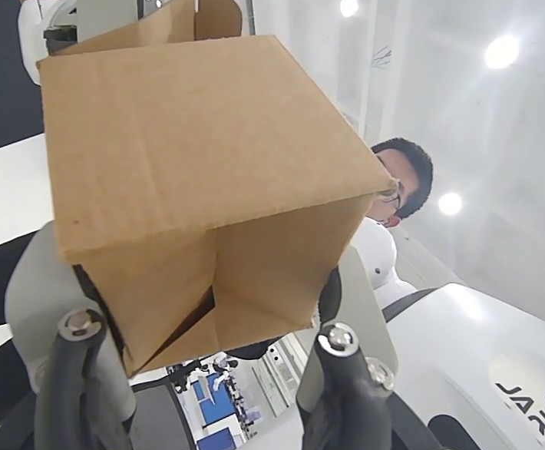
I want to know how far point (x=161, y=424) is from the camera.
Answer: Roughly 67.1 in.
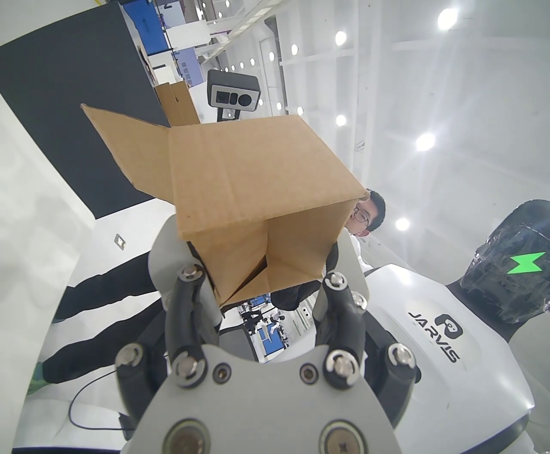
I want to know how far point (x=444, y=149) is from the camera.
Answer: Roughly 111.0 in.
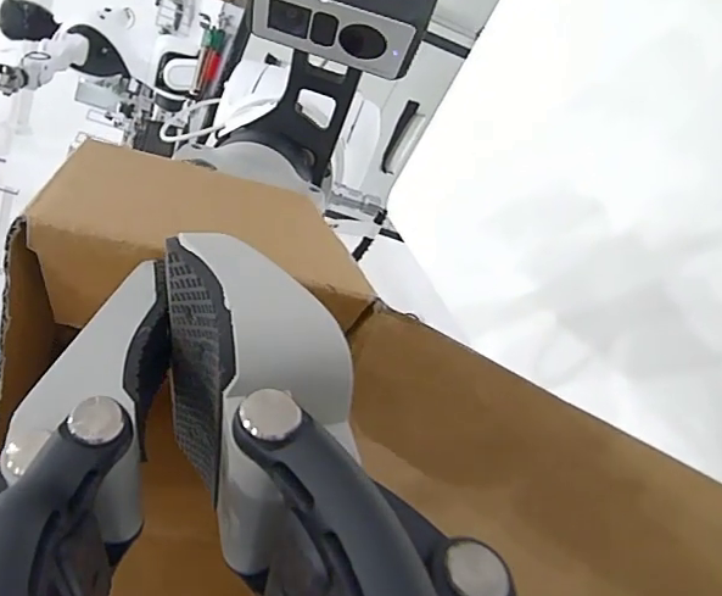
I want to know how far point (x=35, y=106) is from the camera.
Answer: Roughly 210.3 in.
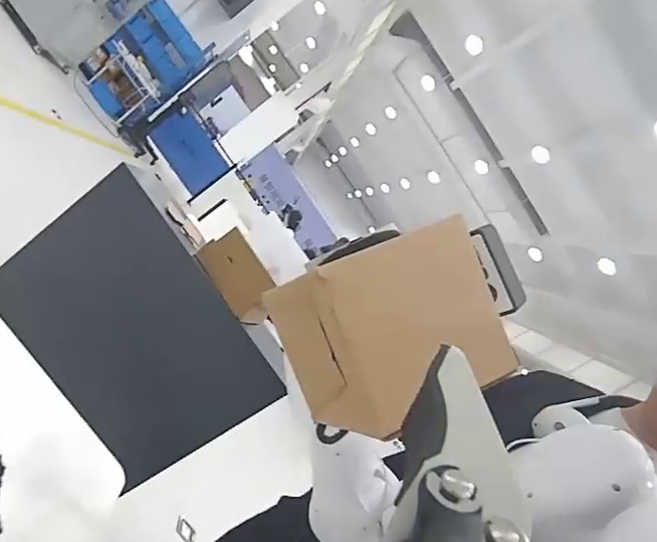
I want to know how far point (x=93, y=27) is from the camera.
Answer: Roughly 194.2 in.
